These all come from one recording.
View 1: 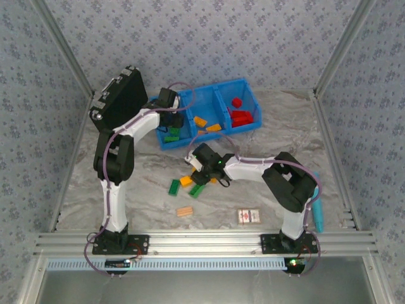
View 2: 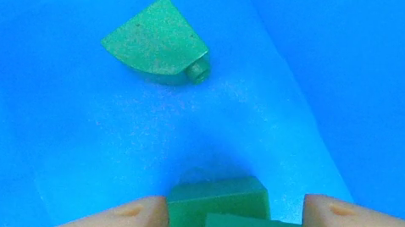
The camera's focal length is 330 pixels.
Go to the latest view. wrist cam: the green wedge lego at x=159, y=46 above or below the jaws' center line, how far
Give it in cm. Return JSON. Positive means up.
{"up_cm": 3.2}

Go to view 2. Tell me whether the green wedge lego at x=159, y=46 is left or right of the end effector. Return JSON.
{"value": "left"}

